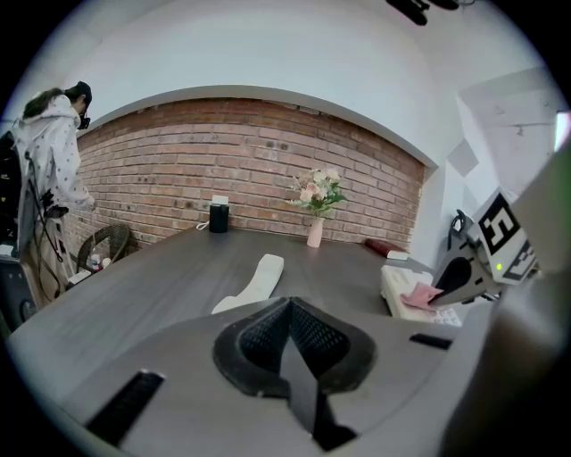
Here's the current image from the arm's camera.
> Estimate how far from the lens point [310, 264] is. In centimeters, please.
40.0 cm
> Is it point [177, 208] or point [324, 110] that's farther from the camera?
point [177, 208]
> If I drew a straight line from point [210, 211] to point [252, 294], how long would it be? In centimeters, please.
45.3 cm
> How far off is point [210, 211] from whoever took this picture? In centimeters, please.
51.8 cm
